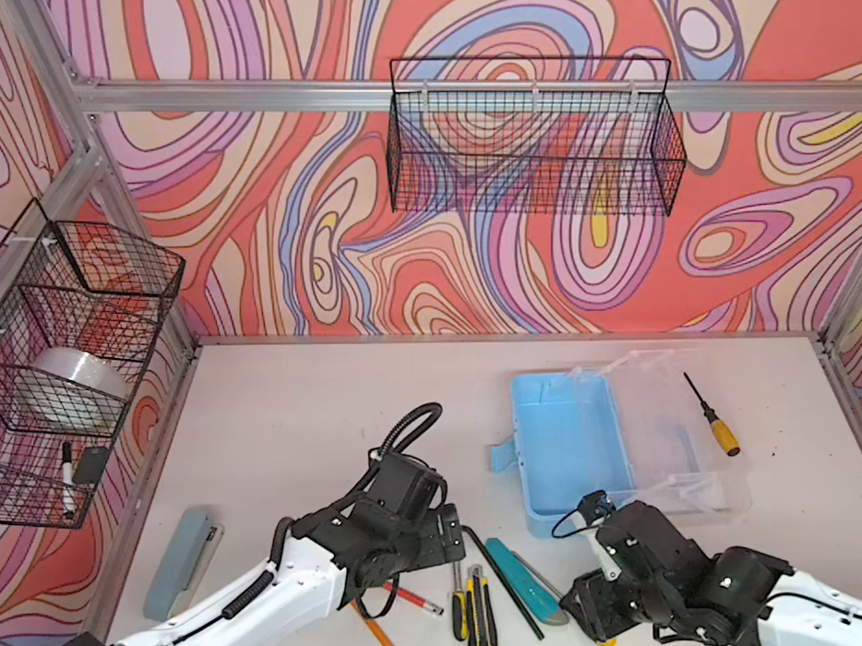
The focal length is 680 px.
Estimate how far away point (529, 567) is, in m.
0.948
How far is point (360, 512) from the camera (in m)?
0.664
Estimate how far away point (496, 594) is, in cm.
92.6
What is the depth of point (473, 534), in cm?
97.9
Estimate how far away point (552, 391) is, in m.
1.112
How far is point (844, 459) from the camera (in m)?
1.090
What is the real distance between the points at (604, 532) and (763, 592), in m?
0.151
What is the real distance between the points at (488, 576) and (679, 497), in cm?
28.5
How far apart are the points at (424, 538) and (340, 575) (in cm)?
21.1
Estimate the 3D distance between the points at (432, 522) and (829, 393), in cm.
77.7
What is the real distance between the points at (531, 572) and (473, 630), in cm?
11.7
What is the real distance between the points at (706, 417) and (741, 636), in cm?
46.6
